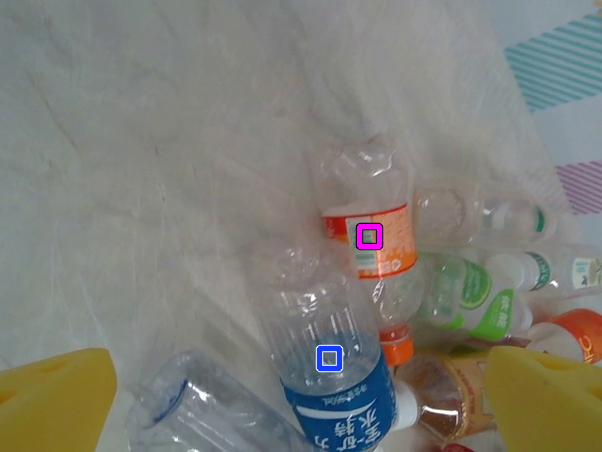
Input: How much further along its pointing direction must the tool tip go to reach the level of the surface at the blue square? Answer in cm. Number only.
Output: 8.1
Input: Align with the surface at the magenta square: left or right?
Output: right
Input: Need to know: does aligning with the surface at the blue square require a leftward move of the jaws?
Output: no
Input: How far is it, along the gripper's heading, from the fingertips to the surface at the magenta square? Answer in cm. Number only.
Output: 13.1
